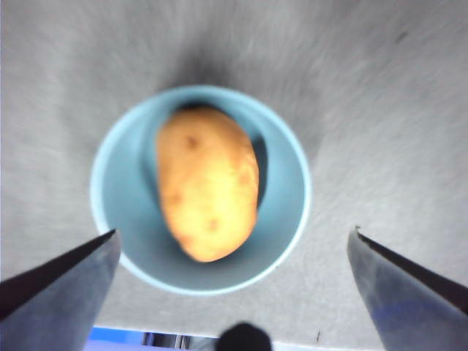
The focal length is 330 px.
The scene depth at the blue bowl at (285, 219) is 208mm.
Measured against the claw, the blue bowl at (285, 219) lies right.
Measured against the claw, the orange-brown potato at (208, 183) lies left.
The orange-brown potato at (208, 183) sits 180mm from the camera.
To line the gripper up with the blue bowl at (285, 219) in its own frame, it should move 29mm right and 29mm down.
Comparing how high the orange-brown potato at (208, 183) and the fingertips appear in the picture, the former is higher.
